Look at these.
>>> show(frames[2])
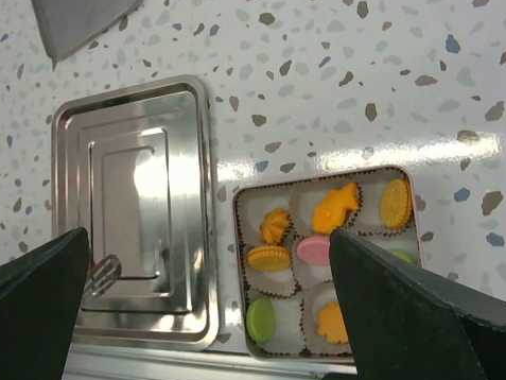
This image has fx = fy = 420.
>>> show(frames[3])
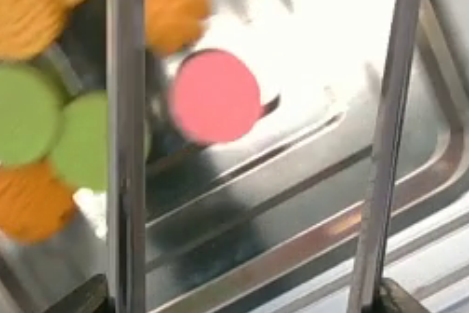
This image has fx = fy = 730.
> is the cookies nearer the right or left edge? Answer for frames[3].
Left.
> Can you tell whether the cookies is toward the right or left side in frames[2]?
Right.
